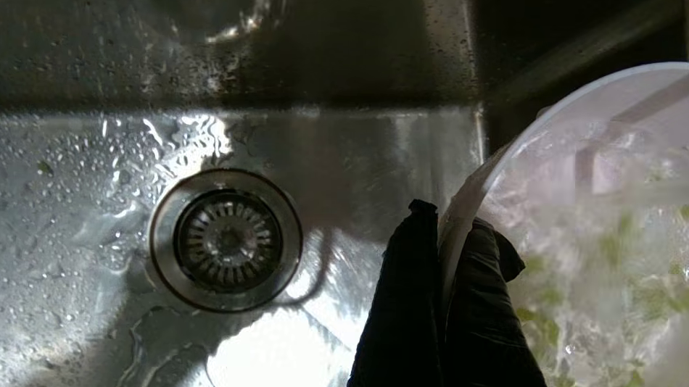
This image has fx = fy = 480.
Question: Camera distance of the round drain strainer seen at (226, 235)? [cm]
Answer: 37.7 cm or so.

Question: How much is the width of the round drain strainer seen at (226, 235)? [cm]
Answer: Around 11.4 cm across.

